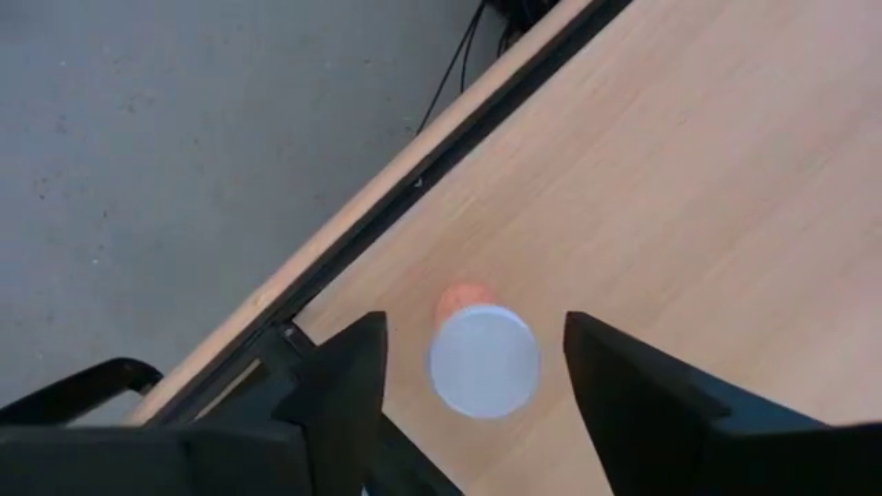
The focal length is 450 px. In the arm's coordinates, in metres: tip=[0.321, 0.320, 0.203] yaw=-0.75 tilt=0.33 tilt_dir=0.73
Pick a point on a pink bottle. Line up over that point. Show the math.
Pink bottle: at (481, 354)
Spot straight below the gripper: (485, 330)
Error right in the picture ≈ -0.002 m
Error up in the picture ≈ -0.003 m
Picture right, in the arm's axes = (cos(yaw), sin(yaw)) = (cos(-0.75), sin(-0.75)) = (0.732, -0.682)
Picture up, in the arm's axes = (-sin(yaw), cos(yaw)) = (0.682, 0.732)
Move = error right × picture right + error up × picture up = -0.002 × (0.732, -0.682) + (-0.003) × (0.682, 0.732) = (-0.004, -0.001) m
Goal = tip + move = (0.321, 0.320) + (-0.004, -0.001) = (0.317, 0.319) m
Length of the move = √((-0.004)² + (-0.001)²) = 0.004 m
Lined up before moving (within 0.02 m)? 0.004 < 0.02, so yes
